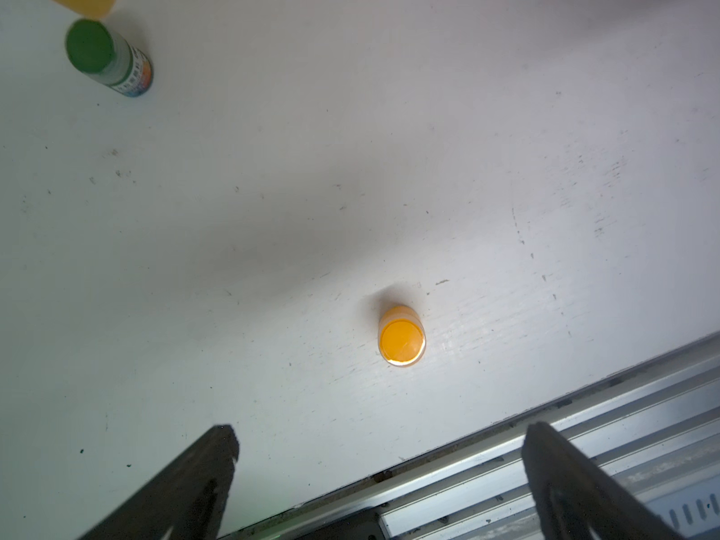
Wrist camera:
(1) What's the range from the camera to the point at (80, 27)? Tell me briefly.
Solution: Maybe 200 mm.
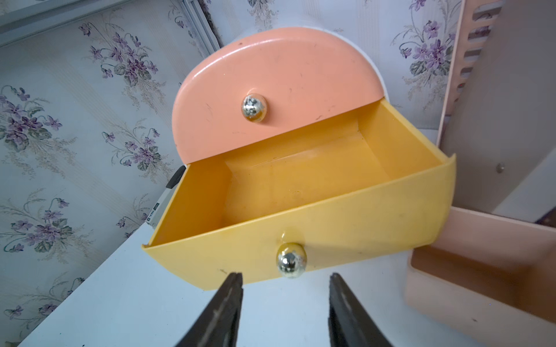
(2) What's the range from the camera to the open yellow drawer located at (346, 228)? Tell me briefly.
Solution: Maybe 133 mm.
